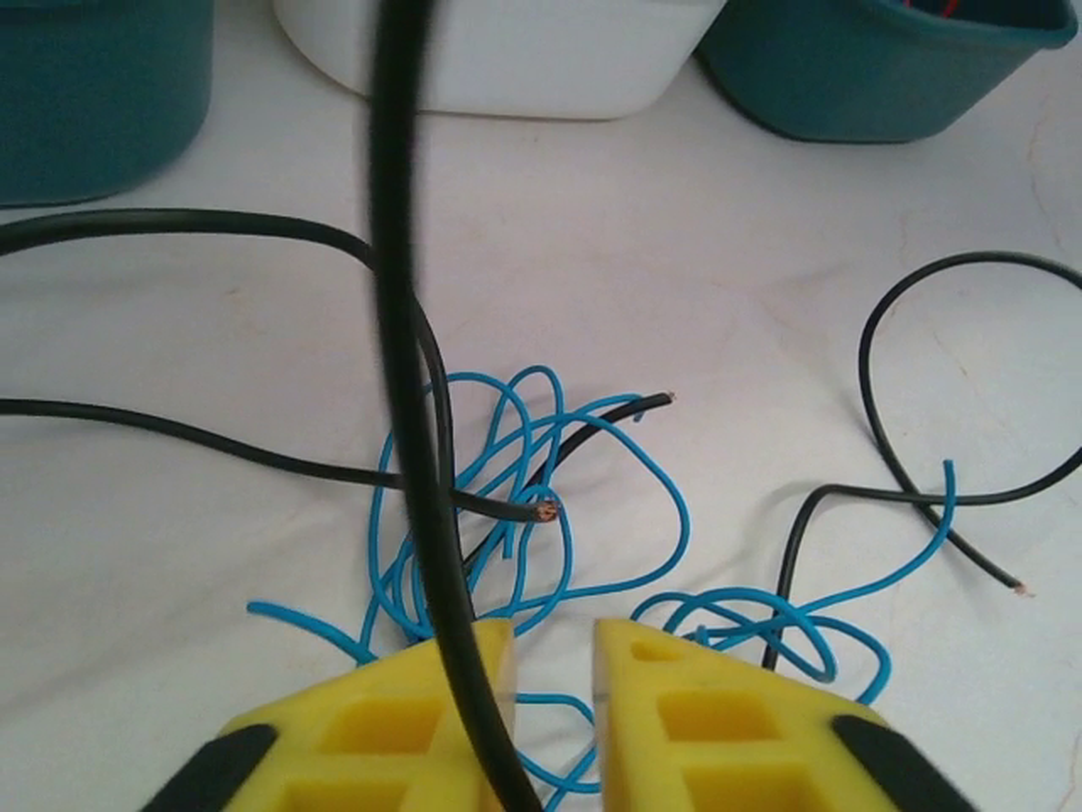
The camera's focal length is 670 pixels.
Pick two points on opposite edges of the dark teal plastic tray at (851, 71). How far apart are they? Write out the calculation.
Real span ~ 12.4 cm
Edge pixels: (709, 71), (1011, 71)
Span in pixels = 1011 - 709 = 302 px
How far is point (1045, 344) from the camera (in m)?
0.28
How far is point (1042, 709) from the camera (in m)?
0.19
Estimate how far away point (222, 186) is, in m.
0.17
